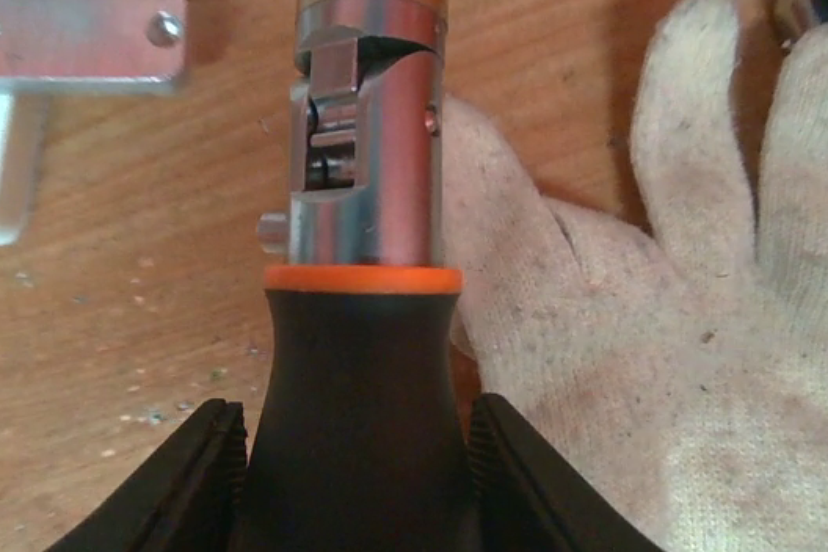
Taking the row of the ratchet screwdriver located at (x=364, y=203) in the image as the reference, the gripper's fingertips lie below it.
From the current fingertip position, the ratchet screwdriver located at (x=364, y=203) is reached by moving 0.1 cm to the right, 4.2 cm up and 0.7 cm back.
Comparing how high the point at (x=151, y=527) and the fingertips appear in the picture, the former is lower.
